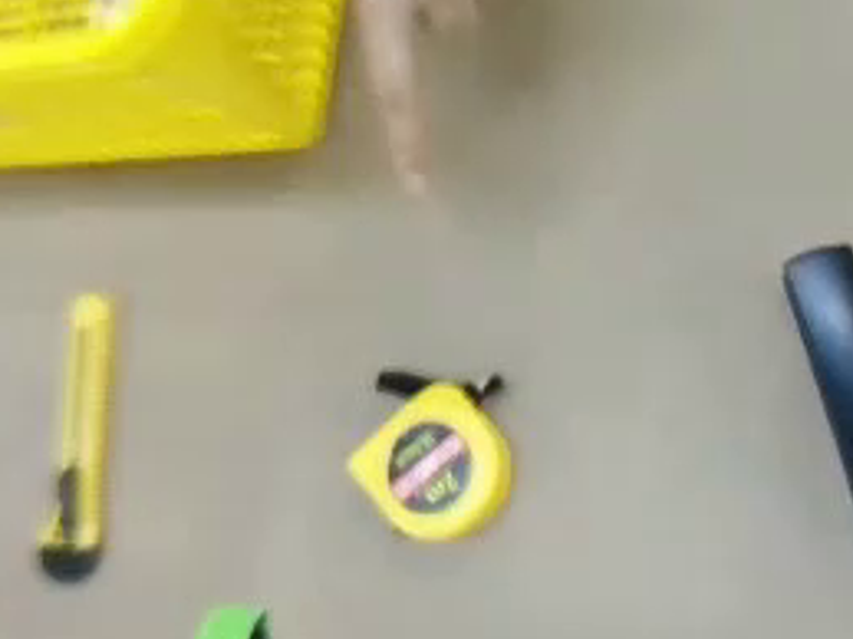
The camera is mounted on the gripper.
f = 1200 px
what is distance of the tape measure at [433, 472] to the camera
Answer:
49.5 cm
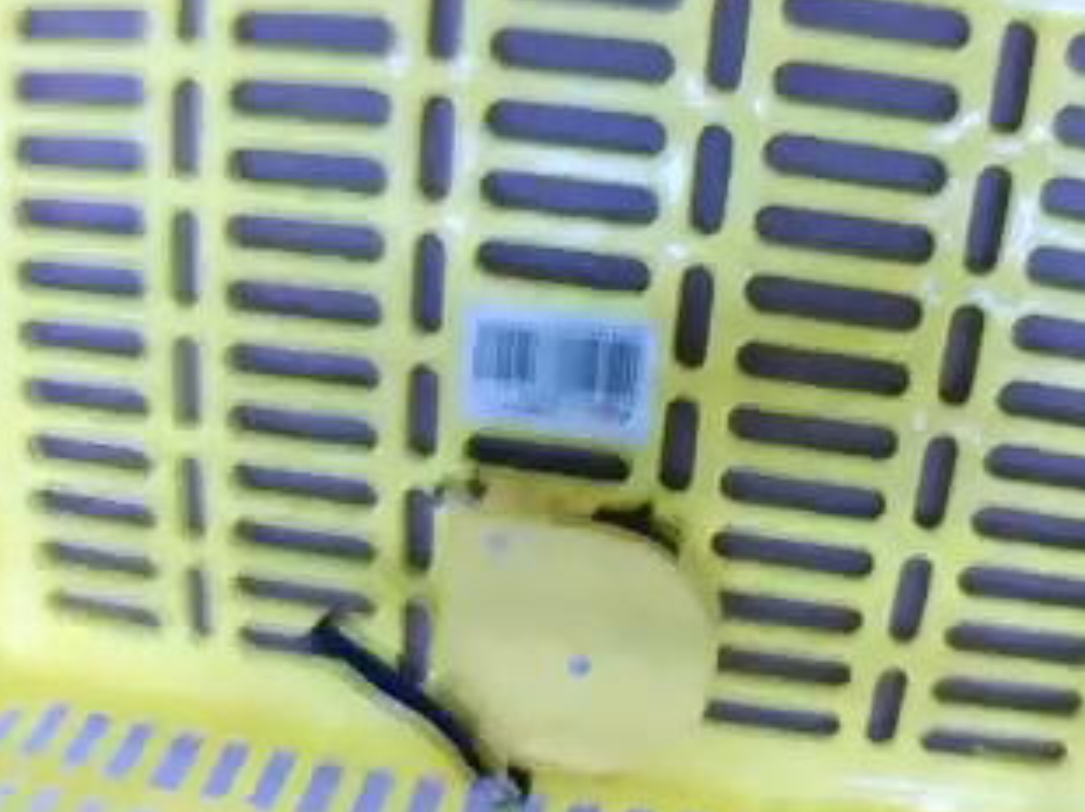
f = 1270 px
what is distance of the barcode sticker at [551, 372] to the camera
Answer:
25.3 cm
